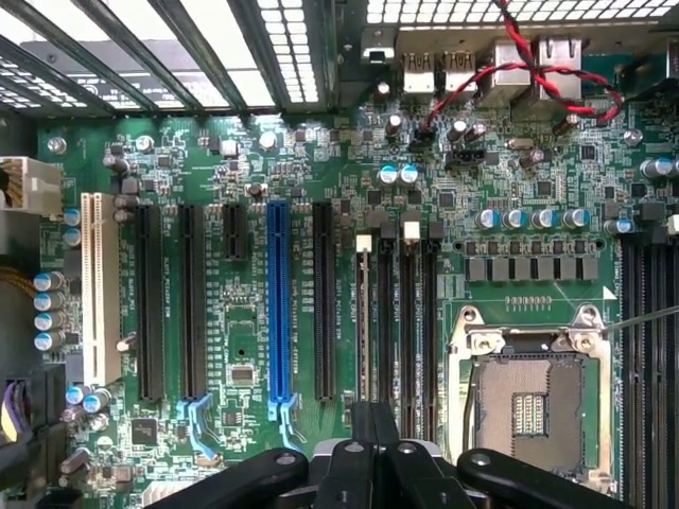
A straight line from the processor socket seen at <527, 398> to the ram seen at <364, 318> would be nine centimetres long.
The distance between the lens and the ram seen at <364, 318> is nineteen centimetres.
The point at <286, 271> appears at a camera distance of nineteen centimetres.
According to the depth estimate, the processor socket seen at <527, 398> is twenty centimetres from the camera.
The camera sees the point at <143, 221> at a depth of nineteen centimetres.
